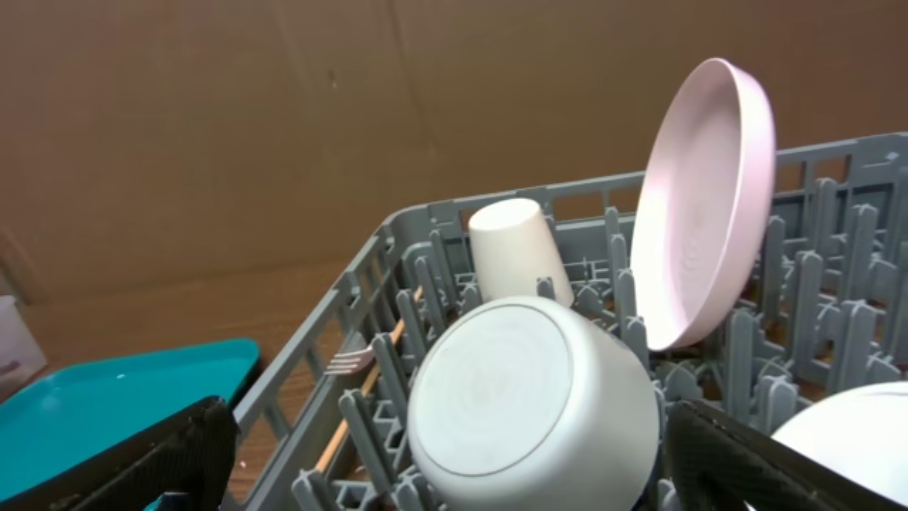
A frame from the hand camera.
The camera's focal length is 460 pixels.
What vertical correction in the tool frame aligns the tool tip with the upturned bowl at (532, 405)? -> 2.3 in down.
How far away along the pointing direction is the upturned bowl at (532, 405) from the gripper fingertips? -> Roughly 2.7 in.
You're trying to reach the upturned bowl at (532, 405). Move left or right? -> Right.
